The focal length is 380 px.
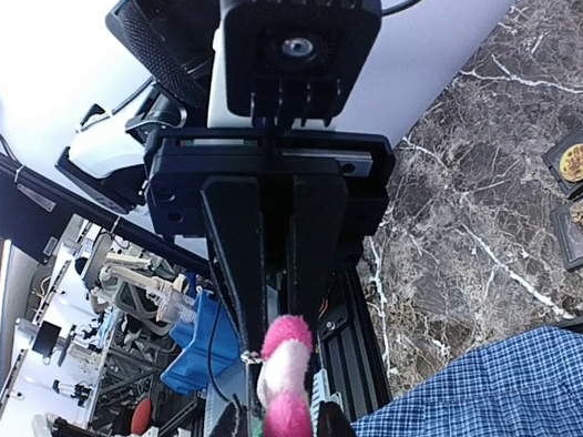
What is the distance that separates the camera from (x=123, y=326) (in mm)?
3045

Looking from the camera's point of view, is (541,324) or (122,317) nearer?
(541,324)

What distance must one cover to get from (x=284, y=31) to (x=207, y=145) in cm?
6.9

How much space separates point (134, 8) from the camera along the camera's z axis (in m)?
0.154

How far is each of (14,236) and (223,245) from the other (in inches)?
35.19

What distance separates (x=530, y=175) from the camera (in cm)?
38.0

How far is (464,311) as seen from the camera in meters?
0.383

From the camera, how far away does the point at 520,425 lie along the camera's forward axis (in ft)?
0.635

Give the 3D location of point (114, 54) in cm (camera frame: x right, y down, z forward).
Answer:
(-30.3, -28.3, 56.5)

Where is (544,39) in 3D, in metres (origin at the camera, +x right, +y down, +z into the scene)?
(0.372, -0.263, 0.430)

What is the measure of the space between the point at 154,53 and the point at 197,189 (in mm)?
98

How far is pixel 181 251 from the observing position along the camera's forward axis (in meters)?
0.833

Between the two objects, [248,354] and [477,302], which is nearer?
[248,354]

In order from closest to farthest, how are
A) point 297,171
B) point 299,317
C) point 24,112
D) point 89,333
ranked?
point 299,317
point 297,171
point 24,112
point 89,333

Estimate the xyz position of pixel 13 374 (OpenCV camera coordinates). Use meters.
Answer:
(-2.612, 1.462, 2.700)

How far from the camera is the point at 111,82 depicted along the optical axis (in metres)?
0.595

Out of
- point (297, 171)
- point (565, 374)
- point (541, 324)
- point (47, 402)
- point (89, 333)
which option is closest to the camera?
point (297, 171)

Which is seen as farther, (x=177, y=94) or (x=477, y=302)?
(x=477, y=302)

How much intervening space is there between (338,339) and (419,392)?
283mm

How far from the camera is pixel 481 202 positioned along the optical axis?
1.420 feet

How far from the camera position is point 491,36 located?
1.789 feet

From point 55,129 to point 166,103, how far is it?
55.9 centimetres

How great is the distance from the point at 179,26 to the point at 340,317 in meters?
0.480
